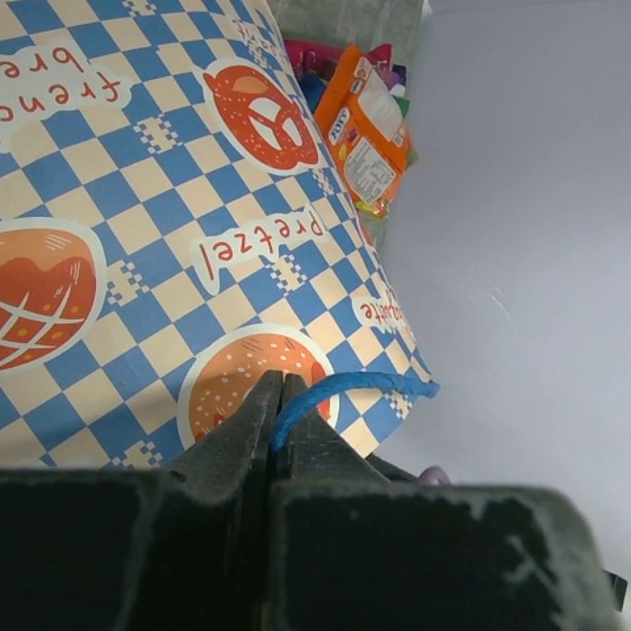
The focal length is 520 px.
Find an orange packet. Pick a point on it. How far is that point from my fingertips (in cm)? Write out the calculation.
Where the fingertips would meet: pixel (310, 384), depth ≈ 14.9 cm
Orange packet: pixel (358, 117), depth ≈ 54.5 cm
Ahead = object depth - fingertip depth = 54.5 - 14.9 = 39.6 cm
Right of the fingertips ≈ 5.4 cm
Down from the fingertips ≈ -23.3 cm
Straight-line distance = sqrt(ahead^2 + right^2 + down^2) = sqrt(39.6^2 + 5.4^2 + (-23.3)^2) = 46.3 cm
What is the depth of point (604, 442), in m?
0.789
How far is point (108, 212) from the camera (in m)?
0.181
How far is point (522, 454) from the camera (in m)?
0.859
